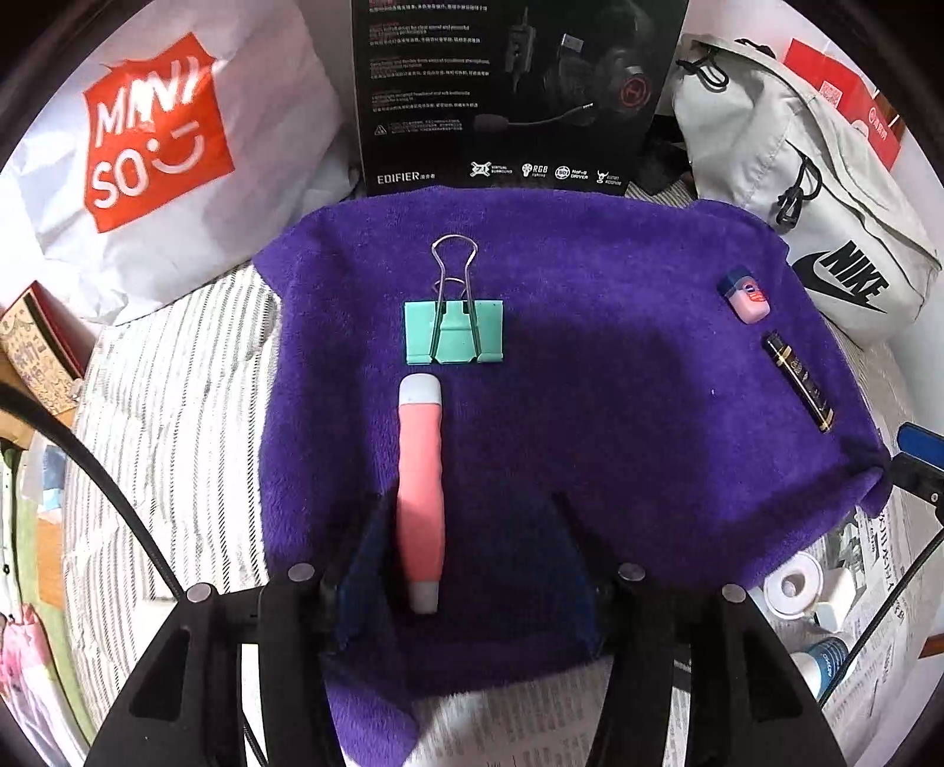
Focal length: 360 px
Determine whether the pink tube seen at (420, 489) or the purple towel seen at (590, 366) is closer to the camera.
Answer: pink tube
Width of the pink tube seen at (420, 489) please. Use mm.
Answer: 16
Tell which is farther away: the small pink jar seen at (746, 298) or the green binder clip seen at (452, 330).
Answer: small pink jar
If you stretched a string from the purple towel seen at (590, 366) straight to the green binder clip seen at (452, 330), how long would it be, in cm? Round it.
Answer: 7
